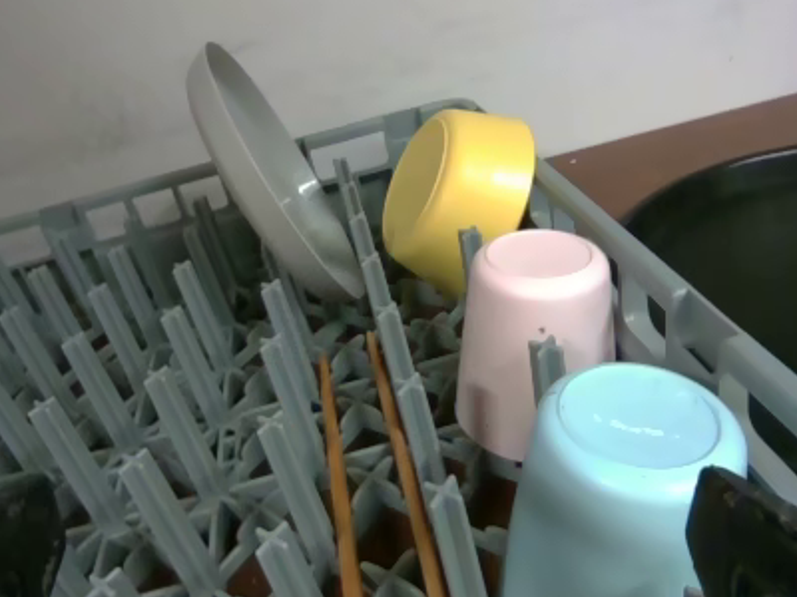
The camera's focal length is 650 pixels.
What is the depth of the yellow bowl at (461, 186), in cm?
38.3
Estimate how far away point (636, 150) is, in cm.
59.3
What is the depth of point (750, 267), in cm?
40.1
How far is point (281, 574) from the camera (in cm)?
19.7
